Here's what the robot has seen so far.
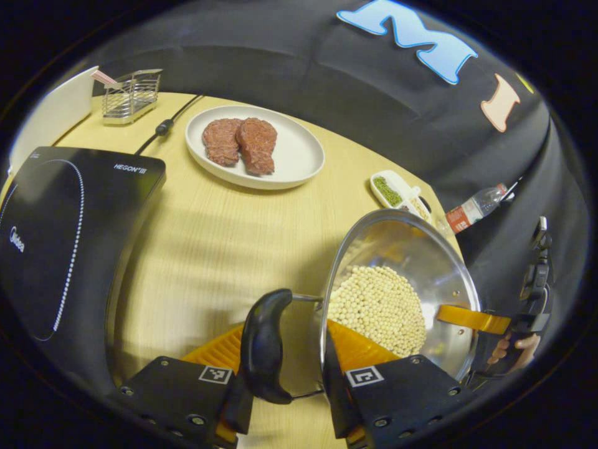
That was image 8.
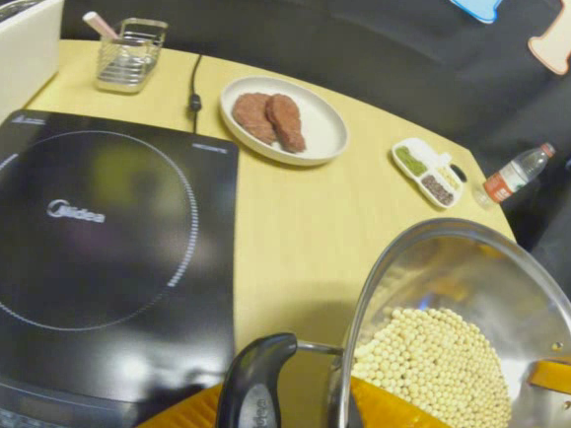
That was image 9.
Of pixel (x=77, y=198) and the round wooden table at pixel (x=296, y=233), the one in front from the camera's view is pixel (x=77, y=198).
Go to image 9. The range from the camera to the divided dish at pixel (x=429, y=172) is 60.9 cm.
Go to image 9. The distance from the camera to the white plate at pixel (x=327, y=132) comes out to 54.0 cm.
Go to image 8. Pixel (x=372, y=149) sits 54.1 cm from the camera.
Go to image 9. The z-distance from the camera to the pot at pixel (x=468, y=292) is 24.0 cm.
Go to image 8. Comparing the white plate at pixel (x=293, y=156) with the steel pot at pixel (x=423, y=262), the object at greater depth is the white plate.
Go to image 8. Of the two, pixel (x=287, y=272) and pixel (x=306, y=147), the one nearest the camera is pixel (x=287, y=272).
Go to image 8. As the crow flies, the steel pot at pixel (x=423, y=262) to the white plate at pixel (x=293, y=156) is 28.2 cm.
